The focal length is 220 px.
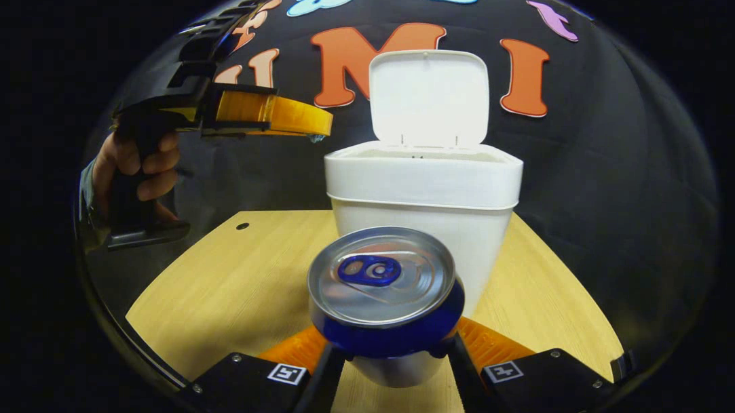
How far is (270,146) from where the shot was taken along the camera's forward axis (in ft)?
2.180

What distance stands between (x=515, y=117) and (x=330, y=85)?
0.508 m

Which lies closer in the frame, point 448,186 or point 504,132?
point 448,186

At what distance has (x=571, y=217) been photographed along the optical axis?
1.594ft

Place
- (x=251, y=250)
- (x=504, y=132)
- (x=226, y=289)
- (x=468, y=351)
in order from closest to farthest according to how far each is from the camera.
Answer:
(x=468, y=351) → (x=226, y=289) → (x=504, y=132) → (x=251, y=250)

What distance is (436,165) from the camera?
0.508 ft

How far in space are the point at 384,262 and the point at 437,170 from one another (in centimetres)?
10.0

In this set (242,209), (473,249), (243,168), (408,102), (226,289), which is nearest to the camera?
(473,249)

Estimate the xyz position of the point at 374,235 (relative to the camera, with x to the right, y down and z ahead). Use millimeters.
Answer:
(4, 16, 103)

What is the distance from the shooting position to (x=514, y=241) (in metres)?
0.456

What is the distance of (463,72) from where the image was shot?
9.78 inches

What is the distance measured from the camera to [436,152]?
0.304m

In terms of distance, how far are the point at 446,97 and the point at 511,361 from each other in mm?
355

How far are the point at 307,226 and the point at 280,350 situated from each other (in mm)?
609

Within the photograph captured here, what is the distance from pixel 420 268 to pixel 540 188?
70.8 centimetres

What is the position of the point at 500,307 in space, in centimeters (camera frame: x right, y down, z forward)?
(21.7, 18.7, 27.2)

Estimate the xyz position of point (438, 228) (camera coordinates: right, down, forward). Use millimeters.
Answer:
(61, 21, 179)

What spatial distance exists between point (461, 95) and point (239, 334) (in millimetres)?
581

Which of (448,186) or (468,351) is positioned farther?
(448,186)

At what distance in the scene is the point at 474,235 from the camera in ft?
0.562

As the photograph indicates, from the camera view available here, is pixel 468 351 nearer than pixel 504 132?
Yes

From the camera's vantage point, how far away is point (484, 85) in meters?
0.244

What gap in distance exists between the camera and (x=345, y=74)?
0.476 meters
